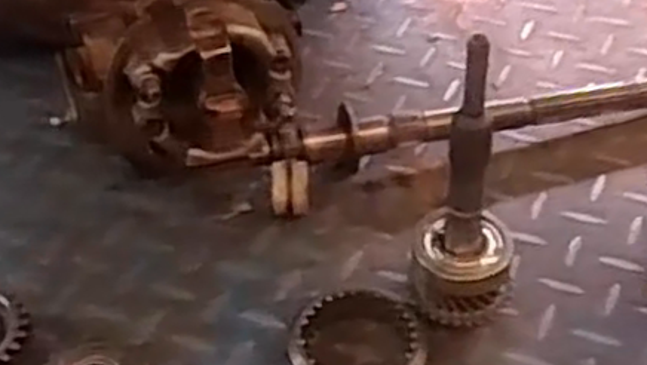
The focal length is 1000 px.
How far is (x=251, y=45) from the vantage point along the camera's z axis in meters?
0.550

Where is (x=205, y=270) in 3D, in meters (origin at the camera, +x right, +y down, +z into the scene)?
(-0.068, 0.051, 0.575)

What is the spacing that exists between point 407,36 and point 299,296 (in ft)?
0.805

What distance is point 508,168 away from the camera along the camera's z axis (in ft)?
2.078

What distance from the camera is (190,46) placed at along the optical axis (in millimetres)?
537

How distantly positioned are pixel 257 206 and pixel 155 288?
3.36 inches

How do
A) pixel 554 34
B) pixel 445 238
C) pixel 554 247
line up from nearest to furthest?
pixel 445 238, pixel 554 247, pixel 554 34

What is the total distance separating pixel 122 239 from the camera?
59.2cm

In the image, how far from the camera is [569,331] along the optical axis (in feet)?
1.770

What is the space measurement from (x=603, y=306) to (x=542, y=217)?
0.071 m

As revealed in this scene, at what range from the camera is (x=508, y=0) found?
0.751 meters

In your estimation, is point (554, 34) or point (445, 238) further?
point (554, 34)

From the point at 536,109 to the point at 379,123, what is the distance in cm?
10.3

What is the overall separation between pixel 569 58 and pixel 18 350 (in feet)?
1.378

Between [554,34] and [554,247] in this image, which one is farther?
[554,34]

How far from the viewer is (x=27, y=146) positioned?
64.8 centimetres

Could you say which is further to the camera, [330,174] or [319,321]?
[330,174]

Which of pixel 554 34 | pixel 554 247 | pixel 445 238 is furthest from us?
pixel 554 34

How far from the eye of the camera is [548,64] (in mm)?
699

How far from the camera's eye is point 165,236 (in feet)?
1.947

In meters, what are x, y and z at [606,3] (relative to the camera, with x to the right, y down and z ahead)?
(0.208, -0.132, 0.748)

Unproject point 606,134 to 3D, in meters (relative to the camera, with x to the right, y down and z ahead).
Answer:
(0.181, -0.031, 0.652)

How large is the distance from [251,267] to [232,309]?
0.032 metres
